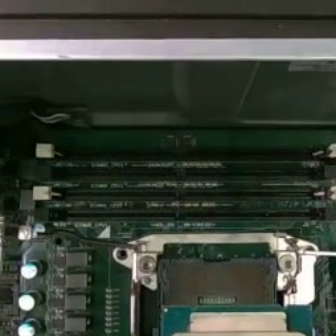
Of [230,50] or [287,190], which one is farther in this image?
[287,190]

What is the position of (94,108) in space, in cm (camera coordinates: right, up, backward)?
(-3.3, 2.7, -23.8)

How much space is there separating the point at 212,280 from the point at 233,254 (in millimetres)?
16

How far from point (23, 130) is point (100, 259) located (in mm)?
77

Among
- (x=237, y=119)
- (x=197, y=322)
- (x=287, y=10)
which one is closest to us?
(x=287, y=10)

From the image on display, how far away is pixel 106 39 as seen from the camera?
0.124 meters

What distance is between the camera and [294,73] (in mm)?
174

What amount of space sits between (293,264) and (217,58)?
16.0 cm

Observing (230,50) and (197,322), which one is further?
(197,322)

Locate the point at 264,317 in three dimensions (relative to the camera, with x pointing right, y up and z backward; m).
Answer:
(0.027, -0.043, -0.148)

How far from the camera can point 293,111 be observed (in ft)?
0.778

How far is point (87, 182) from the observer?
0.267 metres

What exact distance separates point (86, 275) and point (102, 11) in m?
0.164

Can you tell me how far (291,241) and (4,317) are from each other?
14.7cm

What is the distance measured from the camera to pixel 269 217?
0.860 feet

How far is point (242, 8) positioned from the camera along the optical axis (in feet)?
0.399

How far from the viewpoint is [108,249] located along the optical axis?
26.6cm

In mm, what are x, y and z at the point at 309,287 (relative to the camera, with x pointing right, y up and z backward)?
(69, -59, -254)

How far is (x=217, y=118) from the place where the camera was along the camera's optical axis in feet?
0.828

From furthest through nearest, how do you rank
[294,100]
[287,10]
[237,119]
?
[237,119] → [294,100] → [287,10]

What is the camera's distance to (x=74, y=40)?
0.124m

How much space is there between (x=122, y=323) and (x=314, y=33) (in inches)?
7.35

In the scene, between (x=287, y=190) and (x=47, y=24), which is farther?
(x=287, y=190)
